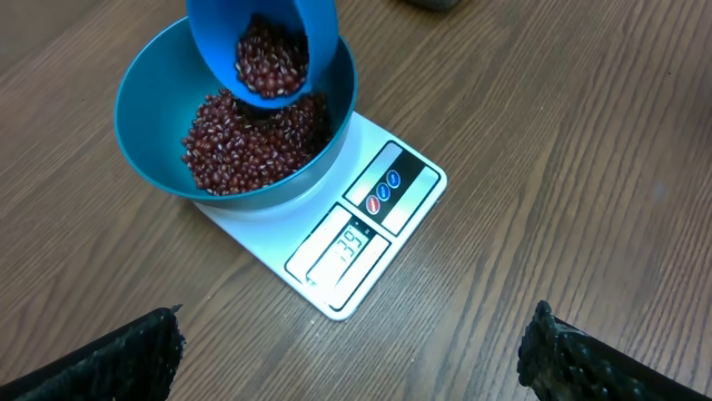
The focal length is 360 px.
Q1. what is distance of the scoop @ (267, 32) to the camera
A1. 0.241 meters

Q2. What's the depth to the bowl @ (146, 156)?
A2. 0.247 meters

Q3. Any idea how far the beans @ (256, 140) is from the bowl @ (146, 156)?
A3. 0.076 meters

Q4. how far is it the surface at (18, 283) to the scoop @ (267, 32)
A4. 0.299 meters

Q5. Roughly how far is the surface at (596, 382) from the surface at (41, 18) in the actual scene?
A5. 0.624 meters

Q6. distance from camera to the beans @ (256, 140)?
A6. 0.277 meters

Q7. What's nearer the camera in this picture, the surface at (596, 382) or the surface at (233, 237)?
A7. The surface at (596, 382)

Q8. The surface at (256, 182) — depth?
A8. 0.266 meters

